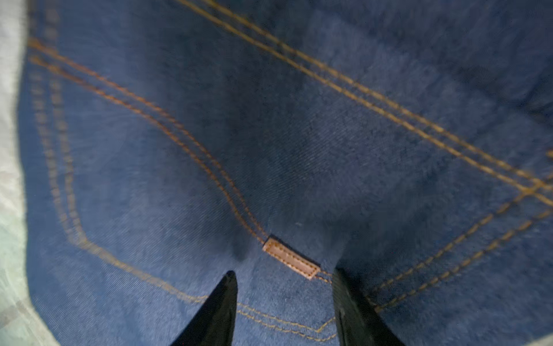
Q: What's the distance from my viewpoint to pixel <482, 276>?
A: 3.2 inches
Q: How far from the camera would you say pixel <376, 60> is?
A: 2.4 inches
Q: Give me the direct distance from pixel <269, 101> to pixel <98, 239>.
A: 4.9 inches
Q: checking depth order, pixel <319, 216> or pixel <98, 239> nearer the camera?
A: pixel <319, 216>
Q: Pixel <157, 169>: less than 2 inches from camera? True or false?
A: false
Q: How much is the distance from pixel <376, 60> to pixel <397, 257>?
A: 3.0 inches
